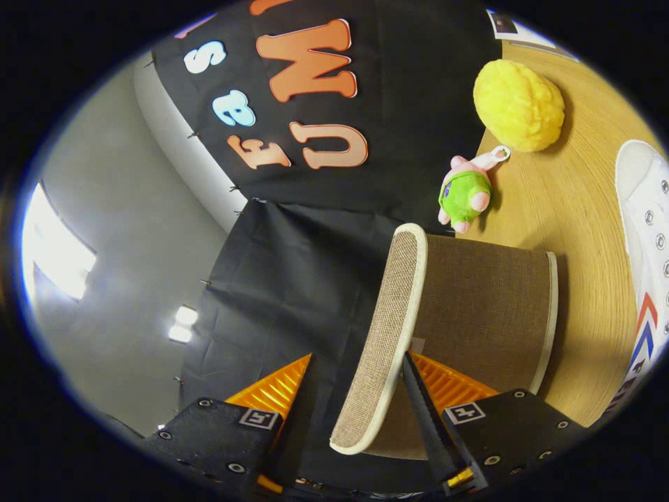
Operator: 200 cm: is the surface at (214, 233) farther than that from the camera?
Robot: Yes
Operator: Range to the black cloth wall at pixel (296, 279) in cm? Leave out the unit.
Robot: 113.7
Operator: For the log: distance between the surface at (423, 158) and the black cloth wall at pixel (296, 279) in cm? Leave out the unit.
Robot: 85.2
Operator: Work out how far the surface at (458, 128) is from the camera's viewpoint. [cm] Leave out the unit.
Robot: 51.7
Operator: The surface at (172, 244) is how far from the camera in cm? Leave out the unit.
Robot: 214.6
